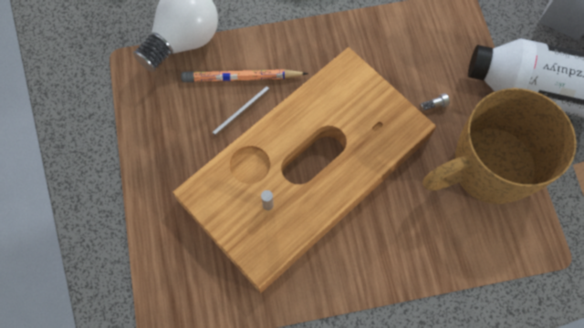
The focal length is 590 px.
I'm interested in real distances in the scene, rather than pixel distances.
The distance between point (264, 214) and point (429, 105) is 7 inches.
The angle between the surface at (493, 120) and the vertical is 9 degrees.
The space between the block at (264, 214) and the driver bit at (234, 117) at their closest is 1 inch.
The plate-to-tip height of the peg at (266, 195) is 1 inch.
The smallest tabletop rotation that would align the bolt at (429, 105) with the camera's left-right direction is 18 degrees.
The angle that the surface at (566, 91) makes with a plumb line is 39 degrees.
